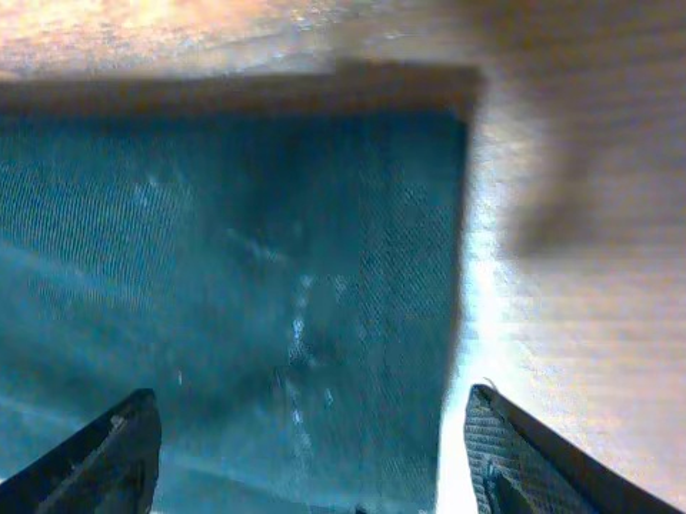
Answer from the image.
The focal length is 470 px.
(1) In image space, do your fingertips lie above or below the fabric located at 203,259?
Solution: below
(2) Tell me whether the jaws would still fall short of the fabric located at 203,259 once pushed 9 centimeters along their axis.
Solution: no
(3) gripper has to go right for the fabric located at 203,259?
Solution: no
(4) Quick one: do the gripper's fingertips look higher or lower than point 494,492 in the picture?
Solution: higher
